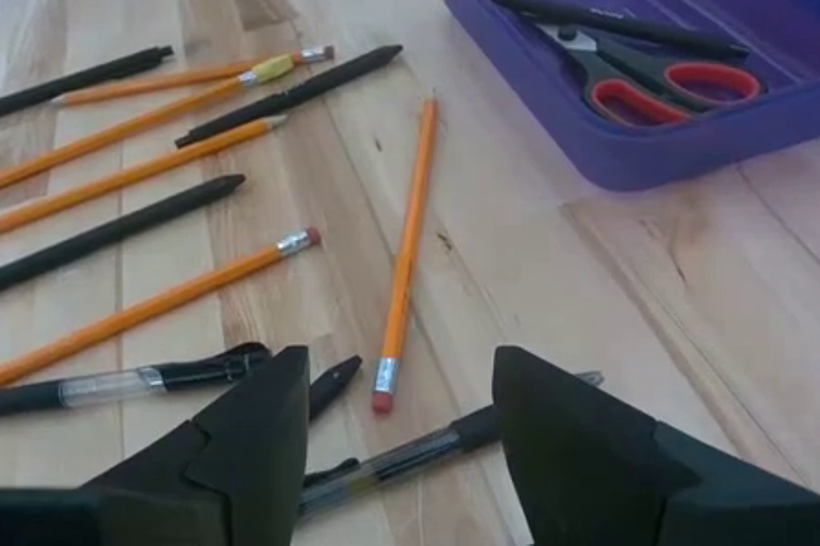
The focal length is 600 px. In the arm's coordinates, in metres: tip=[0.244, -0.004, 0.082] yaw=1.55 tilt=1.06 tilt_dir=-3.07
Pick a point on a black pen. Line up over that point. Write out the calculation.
Black pen: pixel (188, 200)
Going straight down, the gripper lands at: (429, 529)
Offset right in the picture ≈ -0.105 m
Offset up in the picture ≈ 0.158 m
Picture right, in the arm's axes = (cos(yaw), sin(yaw)) = (cos(1.55), sin(1.55)) = (0.021, 1.000)
Picture up, in the arm's axes = (-sin(yaw), cos(yaw)) = (-1.000, 0.021)
Move = offset right × picture right + offset up × picture up = -0.105 × (0.021, 1.000) + 0.158 × (-1.000, 0.021) = (-0.160, -0.102) m
New position = tip + move = (0.244, -0.004) + (-0.160, -0.102) = (0.084, -0.106) m
Length of the move = √((-0.160)² + (-0.102)²) = 0.190 m
Lined up before the move (within 0.02 m)? 0.190 ≥ 0.02, so no
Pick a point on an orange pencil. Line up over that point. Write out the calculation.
Orange pencil: pixel (217, 279)
Going straight down, the gripper lands at: (429, 529)
Offset right in the picture ≈ -0.083 m
Offset up in the picture ≈ 0.106 m
Picture right, in the arm's axes = (cos(yaw), sin(yaw)) = (cos(1.55), sin(1.55)) = (0.021, 1.000)
Picture up, in the arm's axes = (-sin(yaw), cos(yaw)) = (-1.000, 0.021)
Move = offset right × picture right + offset up × picture up = -0.083 × (0.021, 1.000) + 0.106 × (-1.000, 0.021) = (-0.108, -0.081) m
New position = tip + move = (0.244, -0.004) + (-0.108, -0.081) = (0.136, -0.085) m
Length of the move = √((-0.108)² + (-0.081)²) = 0.135 m
Lined up before the move (within 0.02 m)? 0.135 ≥ 0.02, so no
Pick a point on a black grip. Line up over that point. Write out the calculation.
Black grip: pixel (28, 398)
Going straight down, the gripper lands at: (429, 529)
Offset right in the picture ≈ -0.151 m
Offset up in the picture ≈ 0.052 m
Picture right, in the arm's axes = (cos(yaw), sin(yaw)) = (cos(1.55), sin(1.55)) = (0.021, 1.000)
Picture up, in the arm's axes = (-sin(yaw), cos(yaw)) = (-1.000, 0.021)
Move = offset right × picture right + offset up × picture up = -0.151 × (0.021, 1.000) + 0.052 × (-1.000, 0.021) = (-0.055, -0.150) m
New position = tip + move = (0.244, -0.004) + (-0.055, -0.150) = (0.189, -0.154) m
Length of the move = √((-0.055)² + (-0.150)²) = 0.160 m
Lined up before the move (within 0.02 m)? 0.160 ≥ 0.02, so no
